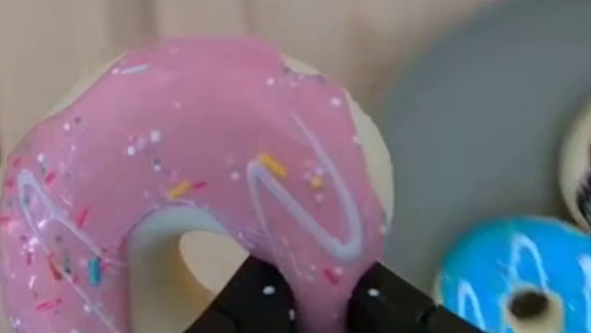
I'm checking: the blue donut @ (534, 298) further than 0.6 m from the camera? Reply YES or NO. NO
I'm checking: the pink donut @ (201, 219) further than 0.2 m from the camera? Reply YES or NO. NO
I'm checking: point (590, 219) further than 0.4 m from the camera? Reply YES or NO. NO
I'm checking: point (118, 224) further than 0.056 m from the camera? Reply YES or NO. YES
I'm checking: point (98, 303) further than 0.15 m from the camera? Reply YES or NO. NO
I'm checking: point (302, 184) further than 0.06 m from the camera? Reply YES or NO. YES
